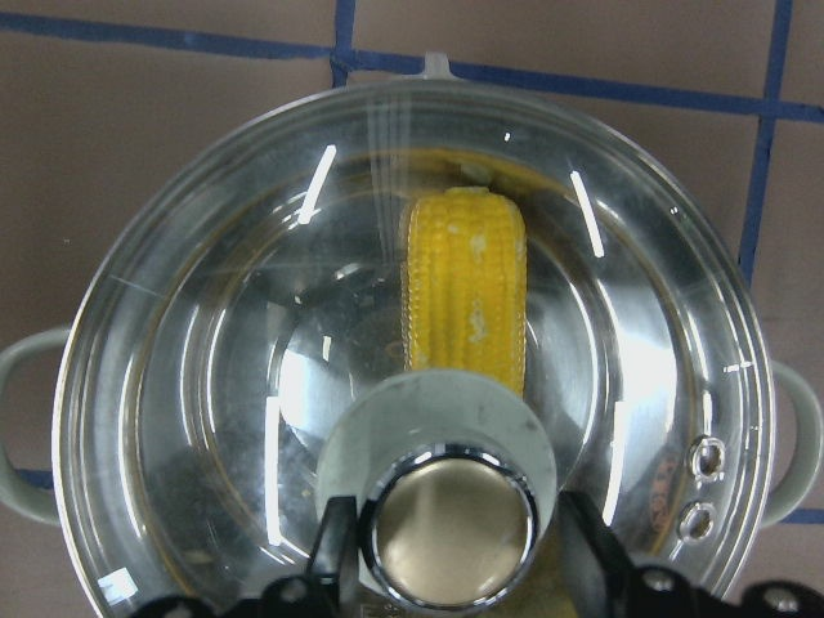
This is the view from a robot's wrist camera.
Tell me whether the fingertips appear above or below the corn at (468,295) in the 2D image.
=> below
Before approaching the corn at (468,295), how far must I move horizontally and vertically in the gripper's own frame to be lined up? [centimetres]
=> 0.9 cm to the right, 5.4 cm up
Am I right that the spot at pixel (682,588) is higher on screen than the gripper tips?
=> no
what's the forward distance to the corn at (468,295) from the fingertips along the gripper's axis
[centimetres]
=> 8.4 cm
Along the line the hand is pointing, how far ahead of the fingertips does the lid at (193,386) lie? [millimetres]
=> 76 mm
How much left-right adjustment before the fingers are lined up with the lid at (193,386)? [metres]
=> 0.098 m to the left
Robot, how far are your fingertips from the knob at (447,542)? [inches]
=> 0.4 in
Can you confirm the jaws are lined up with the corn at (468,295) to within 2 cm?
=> no
